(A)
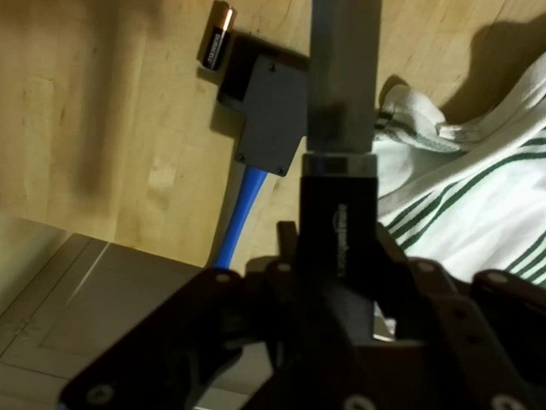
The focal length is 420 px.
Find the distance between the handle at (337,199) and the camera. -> About 151 millimetres from the camera.
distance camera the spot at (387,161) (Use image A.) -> That's 354 millimetres.
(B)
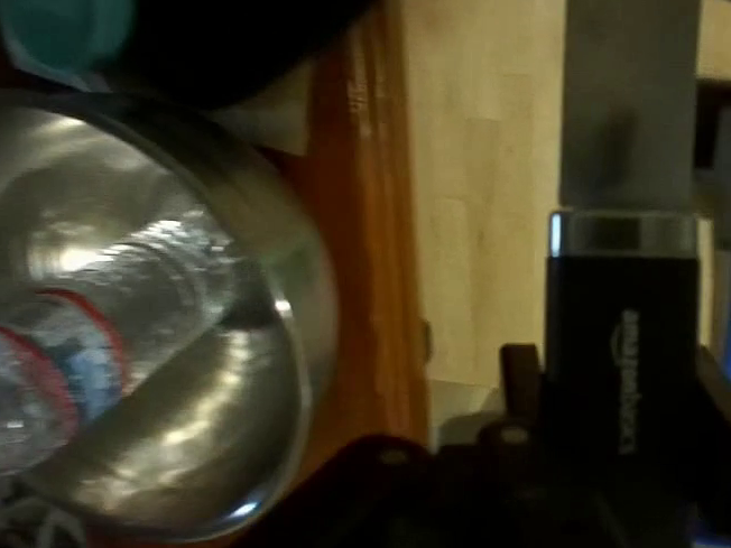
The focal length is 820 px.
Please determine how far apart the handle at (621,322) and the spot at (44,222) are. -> They're about 331 millimetres apart.
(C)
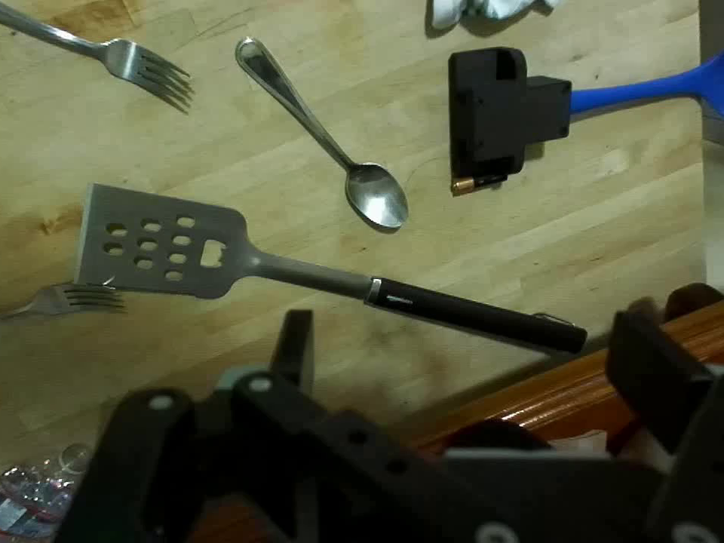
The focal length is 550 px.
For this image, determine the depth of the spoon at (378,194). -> Depth: 468 millimetres.
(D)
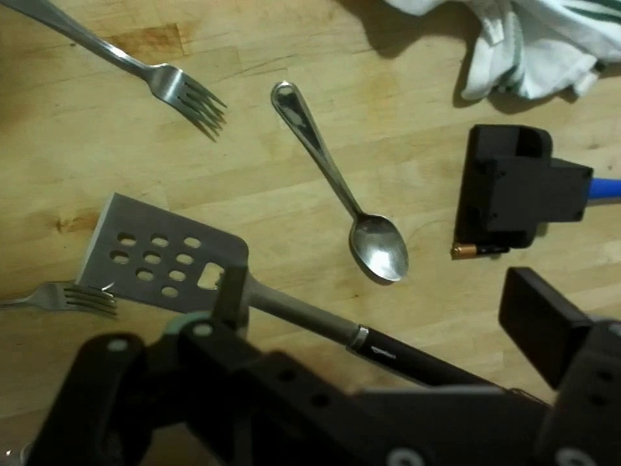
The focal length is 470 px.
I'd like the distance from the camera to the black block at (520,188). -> Depth: 383 millimetres.
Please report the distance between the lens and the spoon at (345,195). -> Its depth is about 403 millimetres.
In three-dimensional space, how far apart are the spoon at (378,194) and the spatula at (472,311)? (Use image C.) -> About 159 millimetres apart.
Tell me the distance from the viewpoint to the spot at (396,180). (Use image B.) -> The depth is 421 millimetres.
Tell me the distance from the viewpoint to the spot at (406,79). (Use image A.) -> The spot at (406,79) sits about 349 millimetres away.
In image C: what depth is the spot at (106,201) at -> It's 430 millimetres away.
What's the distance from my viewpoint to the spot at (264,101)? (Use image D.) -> The camera is 377 millimetres from the spot at (264,101).
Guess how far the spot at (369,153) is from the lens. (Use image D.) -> I'd estimate 403 millimetres.
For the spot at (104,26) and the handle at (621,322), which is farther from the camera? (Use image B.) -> The spot at (104,26) is further.
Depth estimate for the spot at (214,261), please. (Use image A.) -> That's 389 millimetres.
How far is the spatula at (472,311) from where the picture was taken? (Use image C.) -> Maybe 543 millimetres.
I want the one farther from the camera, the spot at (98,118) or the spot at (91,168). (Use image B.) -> The spot at (91,168), by depth.
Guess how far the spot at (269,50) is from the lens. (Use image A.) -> 324 millimetres.
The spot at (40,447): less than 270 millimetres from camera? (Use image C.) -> no
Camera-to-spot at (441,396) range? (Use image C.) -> I'd estimate 603 millimetres.
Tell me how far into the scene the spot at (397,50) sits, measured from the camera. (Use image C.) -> About 441 millimetres from the camera.
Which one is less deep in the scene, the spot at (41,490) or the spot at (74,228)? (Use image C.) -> Should be the spot at (74,228).
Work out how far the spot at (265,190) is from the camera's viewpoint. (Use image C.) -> I'd estimate 467 millimetres.
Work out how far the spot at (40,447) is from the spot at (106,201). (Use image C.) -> ~267 millimetres
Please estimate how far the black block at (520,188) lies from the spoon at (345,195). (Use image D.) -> About 137 millimetres, straight-line.
